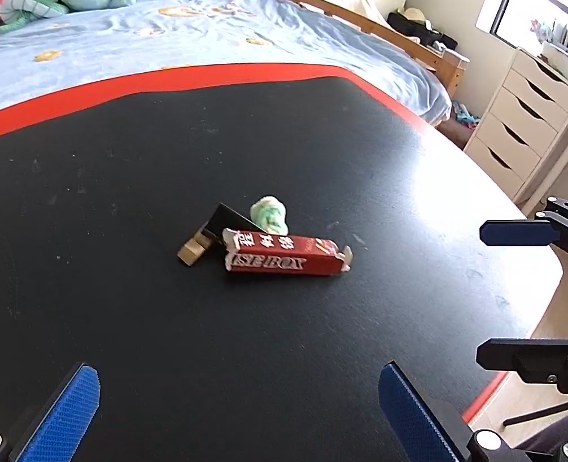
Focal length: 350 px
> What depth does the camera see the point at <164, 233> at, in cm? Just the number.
24.3
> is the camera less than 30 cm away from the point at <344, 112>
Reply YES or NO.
NO.
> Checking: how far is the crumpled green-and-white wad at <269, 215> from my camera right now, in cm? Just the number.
25.5
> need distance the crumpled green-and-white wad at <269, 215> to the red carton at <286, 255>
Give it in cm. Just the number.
3.8
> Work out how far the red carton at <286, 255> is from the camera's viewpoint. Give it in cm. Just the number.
23.1
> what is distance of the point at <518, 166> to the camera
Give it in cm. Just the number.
129.9
